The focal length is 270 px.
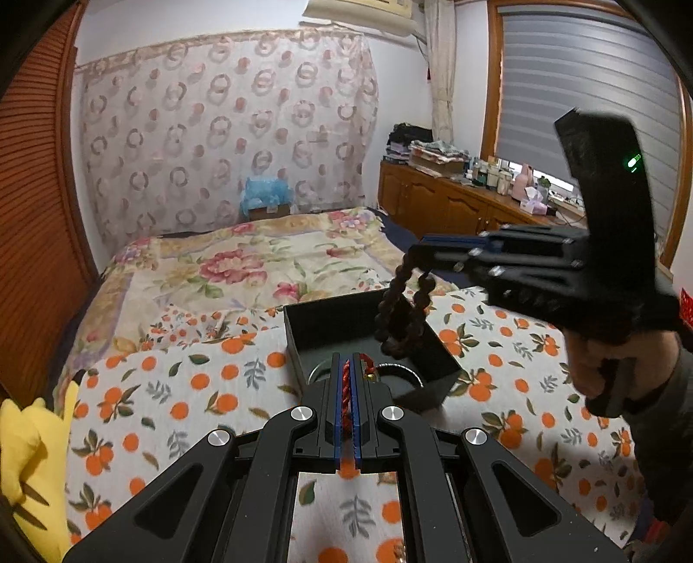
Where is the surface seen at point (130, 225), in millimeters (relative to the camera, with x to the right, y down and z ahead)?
(-1613, -515, 1460)

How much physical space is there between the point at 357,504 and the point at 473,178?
6.224ft

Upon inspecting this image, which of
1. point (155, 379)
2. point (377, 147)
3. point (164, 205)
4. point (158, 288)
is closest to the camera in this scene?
point (155, 379)

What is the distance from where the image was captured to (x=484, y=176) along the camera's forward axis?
1.547 metres

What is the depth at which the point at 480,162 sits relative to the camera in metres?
1.554

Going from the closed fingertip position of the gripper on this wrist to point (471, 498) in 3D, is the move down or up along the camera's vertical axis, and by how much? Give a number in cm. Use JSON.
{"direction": "down", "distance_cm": 1.9}

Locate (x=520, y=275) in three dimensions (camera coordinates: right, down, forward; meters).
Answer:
(0.082, -0.009, 0.106)

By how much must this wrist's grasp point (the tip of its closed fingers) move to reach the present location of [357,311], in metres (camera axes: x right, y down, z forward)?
(0.013, -0.017, 0.160)

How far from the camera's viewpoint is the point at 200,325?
63.2 cm

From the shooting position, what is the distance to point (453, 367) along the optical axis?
213 mm

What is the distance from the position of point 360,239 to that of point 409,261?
1.078m

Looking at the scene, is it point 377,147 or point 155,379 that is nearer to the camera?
point 155,379

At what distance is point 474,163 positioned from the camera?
162.0 centimetres

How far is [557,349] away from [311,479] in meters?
0.369

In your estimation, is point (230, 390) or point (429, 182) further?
point (429, 182)

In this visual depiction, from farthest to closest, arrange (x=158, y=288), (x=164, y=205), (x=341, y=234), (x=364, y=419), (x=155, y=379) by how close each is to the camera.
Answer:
(x=164, y=205) > (x=341, y=234) > (x=158, y=288) > (x=155, y=379) > (x=364, y=419)

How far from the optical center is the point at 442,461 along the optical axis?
64mm

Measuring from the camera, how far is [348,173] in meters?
1.954

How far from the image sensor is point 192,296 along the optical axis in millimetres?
790

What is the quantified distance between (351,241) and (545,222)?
987 mm

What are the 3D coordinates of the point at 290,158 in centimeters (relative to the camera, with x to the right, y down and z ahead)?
(-41.5, -102.0, 178.8)

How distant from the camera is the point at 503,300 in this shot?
0.108 m

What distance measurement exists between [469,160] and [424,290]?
1.900m

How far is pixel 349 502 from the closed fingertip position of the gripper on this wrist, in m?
0.129

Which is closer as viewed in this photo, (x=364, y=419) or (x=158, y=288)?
(x=364, y=419)

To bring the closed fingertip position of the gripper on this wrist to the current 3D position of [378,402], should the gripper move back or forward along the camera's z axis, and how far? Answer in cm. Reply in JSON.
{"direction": "back", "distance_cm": 4.3}

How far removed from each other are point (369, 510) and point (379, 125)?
234.3 cm
